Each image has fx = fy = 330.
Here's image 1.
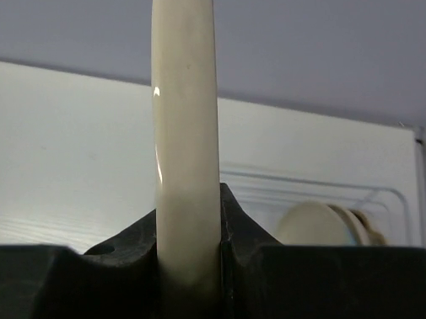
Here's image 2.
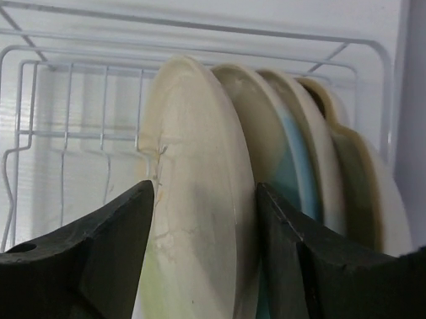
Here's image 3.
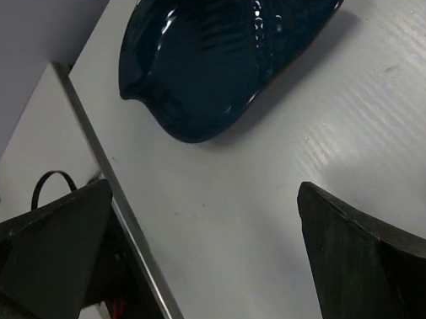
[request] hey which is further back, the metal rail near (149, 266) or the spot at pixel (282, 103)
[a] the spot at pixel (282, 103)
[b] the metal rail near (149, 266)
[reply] [b] the metal rail near (149, 266)
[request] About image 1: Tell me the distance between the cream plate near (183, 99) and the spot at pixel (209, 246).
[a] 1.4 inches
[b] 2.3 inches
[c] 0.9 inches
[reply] [a] 1.4 inches
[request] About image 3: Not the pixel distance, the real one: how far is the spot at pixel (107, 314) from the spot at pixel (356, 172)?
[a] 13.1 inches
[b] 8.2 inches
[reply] [a] 13.1 inches
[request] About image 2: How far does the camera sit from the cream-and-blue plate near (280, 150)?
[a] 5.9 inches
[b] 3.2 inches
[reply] [a] 5.9 inches
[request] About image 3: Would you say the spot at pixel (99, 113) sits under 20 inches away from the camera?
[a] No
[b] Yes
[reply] [b] Yes
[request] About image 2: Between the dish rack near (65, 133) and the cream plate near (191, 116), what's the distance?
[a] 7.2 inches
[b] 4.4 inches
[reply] [a] 7.2 inches
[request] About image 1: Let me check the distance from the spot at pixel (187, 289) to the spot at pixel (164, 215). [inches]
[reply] 0.7 inches
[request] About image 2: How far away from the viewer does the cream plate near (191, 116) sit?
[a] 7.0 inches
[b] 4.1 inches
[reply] [a] 7.0 inches
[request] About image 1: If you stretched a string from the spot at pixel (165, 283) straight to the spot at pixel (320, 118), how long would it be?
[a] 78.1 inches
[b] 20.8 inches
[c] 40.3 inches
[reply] [b] 20.8 inches
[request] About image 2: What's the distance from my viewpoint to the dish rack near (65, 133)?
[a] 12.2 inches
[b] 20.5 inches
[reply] [a] 12.2 inches
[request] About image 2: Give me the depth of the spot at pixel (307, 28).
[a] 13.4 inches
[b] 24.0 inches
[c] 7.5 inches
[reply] [a] 13.4 inches
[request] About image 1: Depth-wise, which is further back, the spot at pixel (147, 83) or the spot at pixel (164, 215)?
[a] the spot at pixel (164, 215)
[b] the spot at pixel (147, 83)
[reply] [b] the spot at pixel (147, 83)
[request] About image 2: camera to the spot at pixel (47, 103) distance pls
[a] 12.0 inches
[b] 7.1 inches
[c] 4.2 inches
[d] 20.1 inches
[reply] [a] 12.0 inches
